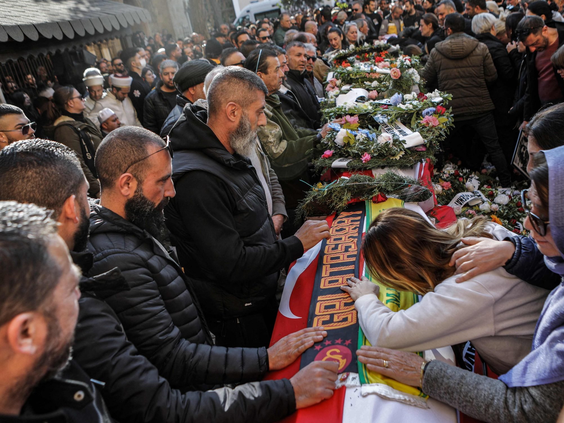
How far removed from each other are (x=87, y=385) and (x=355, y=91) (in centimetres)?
476

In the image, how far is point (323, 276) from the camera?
2.67 meters

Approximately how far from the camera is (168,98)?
6.77 metres

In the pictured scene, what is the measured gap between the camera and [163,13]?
21.2 m

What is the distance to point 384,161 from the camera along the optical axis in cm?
366

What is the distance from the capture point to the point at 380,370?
5.95 ft

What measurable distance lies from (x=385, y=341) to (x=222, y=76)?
1868mm

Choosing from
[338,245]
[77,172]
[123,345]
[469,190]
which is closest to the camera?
[123,345]

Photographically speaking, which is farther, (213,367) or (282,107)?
(282,107)

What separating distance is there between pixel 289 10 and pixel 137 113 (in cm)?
2632

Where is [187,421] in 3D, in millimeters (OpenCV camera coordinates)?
(-352, 785, 1688)

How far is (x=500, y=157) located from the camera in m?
6.02

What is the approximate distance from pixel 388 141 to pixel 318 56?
574 centimetres

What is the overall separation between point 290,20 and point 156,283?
1281cm

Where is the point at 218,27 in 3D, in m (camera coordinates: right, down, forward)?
(-3.43, -10.00, 24.30)

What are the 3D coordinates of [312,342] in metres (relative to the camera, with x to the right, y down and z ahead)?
(0.14, 0.62, 2.09)

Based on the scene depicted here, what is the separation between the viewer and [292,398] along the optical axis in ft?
5.90

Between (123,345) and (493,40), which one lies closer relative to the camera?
(123,345)

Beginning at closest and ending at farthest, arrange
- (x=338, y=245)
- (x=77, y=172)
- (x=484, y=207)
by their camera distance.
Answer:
(x=77, y=172)
(x=338, y=245)
(x=484, y=207)

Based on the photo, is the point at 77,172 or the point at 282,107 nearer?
the point at 77,172

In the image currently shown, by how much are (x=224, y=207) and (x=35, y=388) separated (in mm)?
1405

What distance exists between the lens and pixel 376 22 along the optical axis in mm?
13801

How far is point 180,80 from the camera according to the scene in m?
4.52
